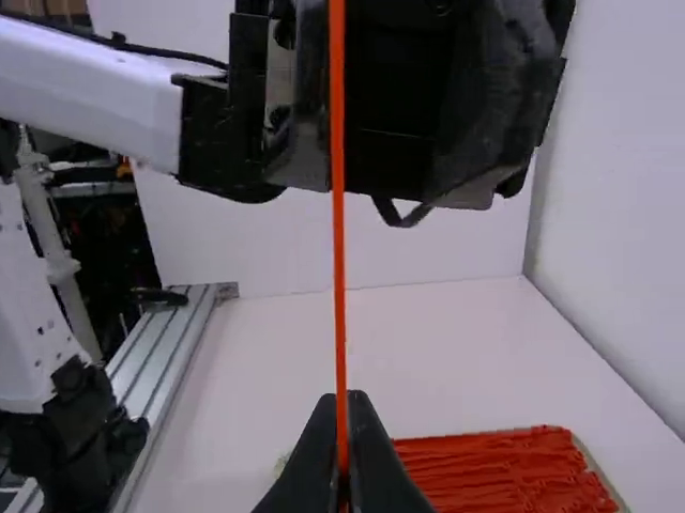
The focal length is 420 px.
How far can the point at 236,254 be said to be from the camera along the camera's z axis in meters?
0.847

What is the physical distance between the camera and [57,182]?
1533 millimetres

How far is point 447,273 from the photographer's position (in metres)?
0.892

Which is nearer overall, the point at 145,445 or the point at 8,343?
the point at 8,343

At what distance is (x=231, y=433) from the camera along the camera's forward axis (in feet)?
1.832

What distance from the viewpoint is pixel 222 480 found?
19.49 inches

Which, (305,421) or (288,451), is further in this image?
(305,421)

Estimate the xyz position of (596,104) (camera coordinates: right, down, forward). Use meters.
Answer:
(0.408, -0.254, 0.671)

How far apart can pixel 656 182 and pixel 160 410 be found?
2.422ft

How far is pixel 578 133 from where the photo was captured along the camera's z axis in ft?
2.381

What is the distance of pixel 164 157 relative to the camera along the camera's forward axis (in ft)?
0.733

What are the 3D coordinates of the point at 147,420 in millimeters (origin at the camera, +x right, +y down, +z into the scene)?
(-249, 202, 527)

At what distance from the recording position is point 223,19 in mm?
675

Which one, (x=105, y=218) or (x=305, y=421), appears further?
(x=105, y=218)

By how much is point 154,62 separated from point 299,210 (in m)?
0.591

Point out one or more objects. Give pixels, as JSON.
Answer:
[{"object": "strap", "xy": [338, 268]}]

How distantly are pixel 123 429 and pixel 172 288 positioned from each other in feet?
1.326

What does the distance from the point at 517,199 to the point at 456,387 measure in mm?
423
